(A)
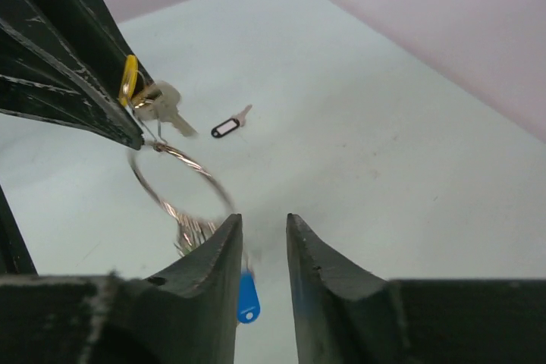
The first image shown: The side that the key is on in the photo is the left.
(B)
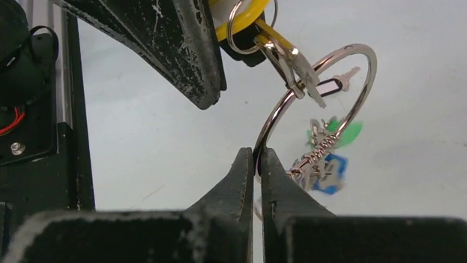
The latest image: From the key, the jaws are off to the left as seen in the photo.
